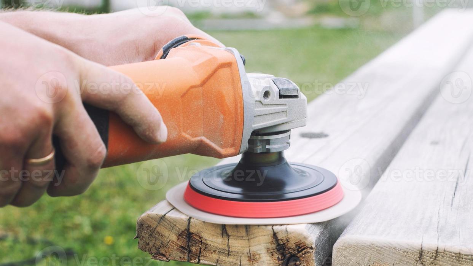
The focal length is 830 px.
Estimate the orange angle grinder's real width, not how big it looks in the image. 117 millimetres
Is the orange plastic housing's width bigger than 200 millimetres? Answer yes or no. no
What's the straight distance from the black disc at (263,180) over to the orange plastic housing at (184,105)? 95 millimetres
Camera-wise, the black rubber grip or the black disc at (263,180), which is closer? the black rubber grip
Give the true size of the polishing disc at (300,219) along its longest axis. 135 millimetres
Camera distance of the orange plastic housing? 577 millimetres
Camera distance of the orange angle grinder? 595 millimetres
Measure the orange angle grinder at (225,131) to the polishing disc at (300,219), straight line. 82 millimetres
